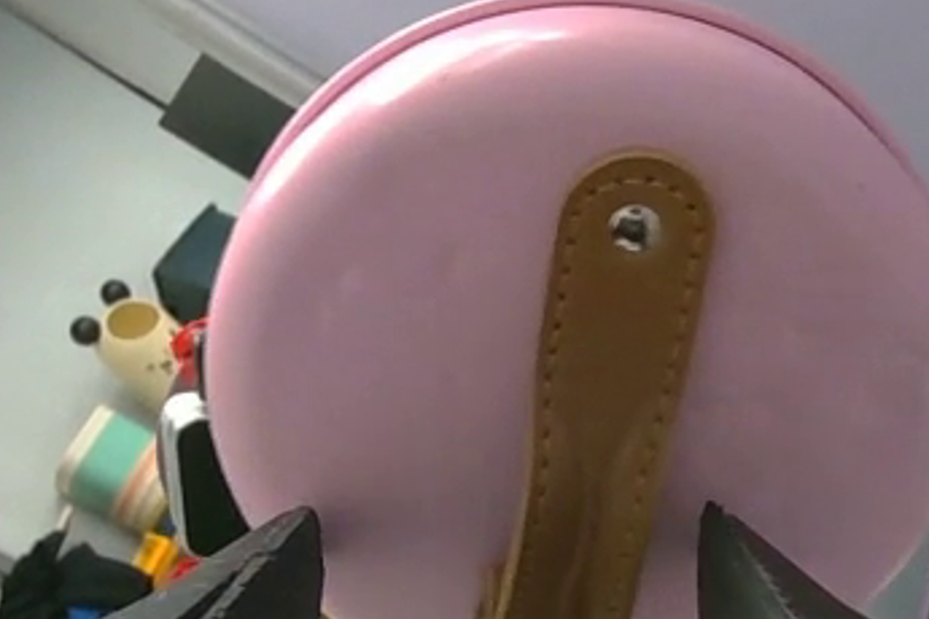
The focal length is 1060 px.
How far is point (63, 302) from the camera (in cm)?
283.4
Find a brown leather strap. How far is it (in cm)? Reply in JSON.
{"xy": [634, 246], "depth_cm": 12.3}
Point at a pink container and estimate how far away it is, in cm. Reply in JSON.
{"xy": [381, 283], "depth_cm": 13.0}
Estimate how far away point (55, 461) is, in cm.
263.5
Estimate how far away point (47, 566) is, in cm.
239.6
